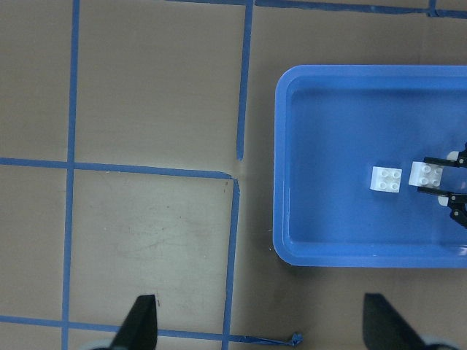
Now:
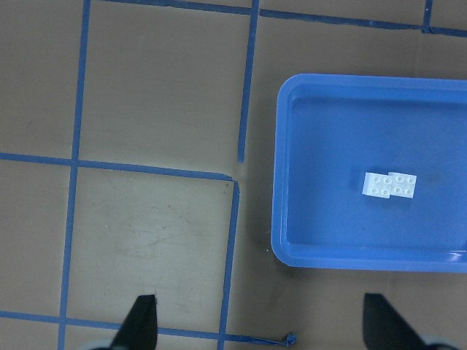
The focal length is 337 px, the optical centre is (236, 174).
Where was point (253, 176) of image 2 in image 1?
[253, 174]
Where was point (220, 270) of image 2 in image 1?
[222, 271]
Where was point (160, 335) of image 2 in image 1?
[164, 336]
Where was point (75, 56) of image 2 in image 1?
[66, 55]
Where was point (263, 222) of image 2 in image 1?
[264, 220]
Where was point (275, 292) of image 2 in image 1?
[279, 292]
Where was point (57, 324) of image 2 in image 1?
[59, 328]
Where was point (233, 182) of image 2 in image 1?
[232, 180]
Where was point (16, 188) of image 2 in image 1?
[13, 192]
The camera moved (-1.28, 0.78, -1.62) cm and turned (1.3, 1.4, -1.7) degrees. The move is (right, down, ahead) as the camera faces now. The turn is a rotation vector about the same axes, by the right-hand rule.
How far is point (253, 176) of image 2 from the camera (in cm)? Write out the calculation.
Match in image 1: (253, 174)
Lens distortion: small
Corrected for the turn = (253, 174) rotated by (-1.3, -1.4, 1.7) degrees = (245, 182)
Parallax in x = 245 − 253 = -8 px, too small to triangulate
Depth by eye ≈ 49.6 cm
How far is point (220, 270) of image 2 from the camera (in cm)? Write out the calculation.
Match in image 1: (222, 271)
Lens distortion: small
Corrected for the turn = (222, 271) rotated by (-1.3, -1.4, 1.7) degrees = (211, 279)
Parallax in x = 211 − 220 = -9 px, too small to triangulate
Depth by eye ≈ 50.4 cm
